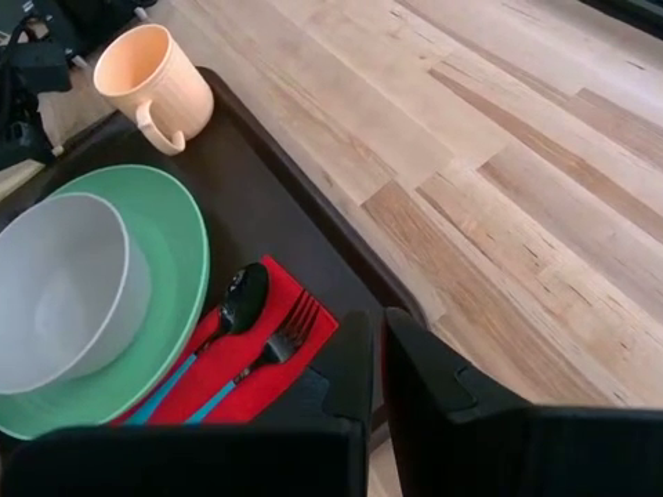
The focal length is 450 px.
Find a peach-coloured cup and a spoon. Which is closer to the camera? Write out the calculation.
Peach-coloured cup: pixel (151, 83), depth ≈ 39.7 cm
Spoon: pixel (243, 303), depth ≈ 35.2 cm
Comparison: 35.2 < 39.7
Closer to the camera: spoon
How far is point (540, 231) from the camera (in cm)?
32.9
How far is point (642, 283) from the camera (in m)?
0.294
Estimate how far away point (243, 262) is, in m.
0.394
